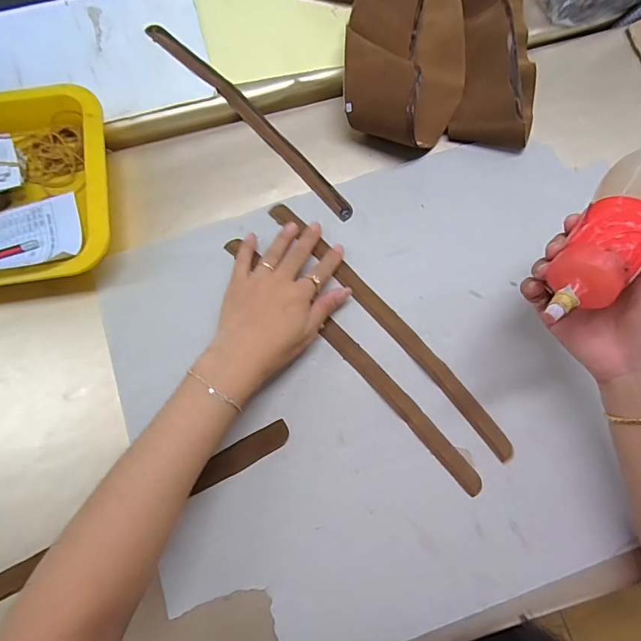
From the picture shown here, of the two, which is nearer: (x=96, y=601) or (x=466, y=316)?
(x=96, y=601)

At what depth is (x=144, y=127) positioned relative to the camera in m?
0.462

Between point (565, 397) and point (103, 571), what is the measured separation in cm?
38.5

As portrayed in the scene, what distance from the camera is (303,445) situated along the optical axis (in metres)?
0.379

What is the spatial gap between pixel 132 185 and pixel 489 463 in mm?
439

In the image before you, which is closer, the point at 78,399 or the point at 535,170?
the point at 78,399

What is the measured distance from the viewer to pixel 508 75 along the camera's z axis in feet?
1.463

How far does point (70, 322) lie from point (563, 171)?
51.7cm

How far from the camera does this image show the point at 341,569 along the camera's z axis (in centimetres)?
35.2

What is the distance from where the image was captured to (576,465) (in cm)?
37.0

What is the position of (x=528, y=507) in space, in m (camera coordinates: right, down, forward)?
(0.176, 0.158, 0.363)

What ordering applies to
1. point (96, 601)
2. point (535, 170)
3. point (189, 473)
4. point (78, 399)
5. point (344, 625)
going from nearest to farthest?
point (96, 601) < point (189, 473) < point (344, 625) < point (78, 399) < point (535, 170)

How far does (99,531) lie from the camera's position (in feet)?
0.871

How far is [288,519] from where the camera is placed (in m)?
0.363

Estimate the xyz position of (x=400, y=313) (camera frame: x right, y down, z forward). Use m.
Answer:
(0.076, -0.007, 0.407)

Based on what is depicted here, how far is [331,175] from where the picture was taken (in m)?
0.446

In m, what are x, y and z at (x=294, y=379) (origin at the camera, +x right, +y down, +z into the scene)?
(-0.024, 0.054, 0.393)

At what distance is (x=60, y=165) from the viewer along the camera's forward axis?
43.7cm

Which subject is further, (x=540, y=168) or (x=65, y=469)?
(x=540, y=168)

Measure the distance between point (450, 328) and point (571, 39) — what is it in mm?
377

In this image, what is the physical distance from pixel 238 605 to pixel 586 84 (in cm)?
62.7

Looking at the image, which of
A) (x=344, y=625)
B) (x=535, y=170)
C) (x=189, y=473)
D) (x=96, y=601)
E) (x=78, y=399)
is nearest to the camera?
(x=96, y=601)

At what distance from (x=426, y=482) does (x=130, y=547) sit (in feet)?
0.766
